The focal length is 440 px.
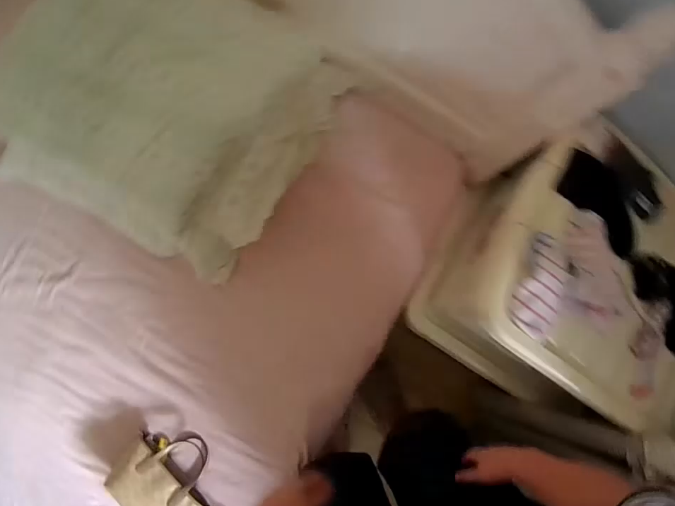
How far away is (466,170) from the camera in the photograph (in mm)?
898

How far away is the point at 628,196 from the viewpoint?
0.601 meters

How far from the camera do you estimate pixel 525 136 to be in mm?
716

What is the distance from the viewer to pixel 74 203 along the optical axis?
0.789 meters

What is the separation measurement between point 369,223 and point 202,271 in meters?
0.346

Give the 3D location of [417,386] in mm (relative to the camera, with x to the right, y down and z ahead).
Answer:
(232, 385, 1202)

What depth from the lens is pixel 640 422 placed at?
1.783ft

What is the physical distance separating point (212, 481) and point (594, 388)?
0.724 meters

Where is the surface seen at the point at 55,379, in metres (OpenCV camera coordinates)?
(-0.623, 0.245, 0.771)

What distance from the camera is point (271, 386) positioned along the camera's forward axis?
819mm

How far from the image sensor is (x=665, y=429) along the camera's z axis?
0.541 m

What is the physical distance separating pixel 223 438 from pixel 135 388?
21.3 cm

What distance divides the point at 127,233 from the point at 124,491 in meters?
0.507

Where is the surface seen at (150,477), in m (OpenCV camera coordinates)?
(-0.370, 0.410, 0.695)

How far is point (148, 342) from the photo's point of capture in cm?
79.8

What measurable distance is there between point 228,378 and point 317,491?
1.242 ft

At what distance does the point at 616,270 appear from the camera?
0.583m

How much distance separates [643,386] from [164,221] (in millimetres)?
874
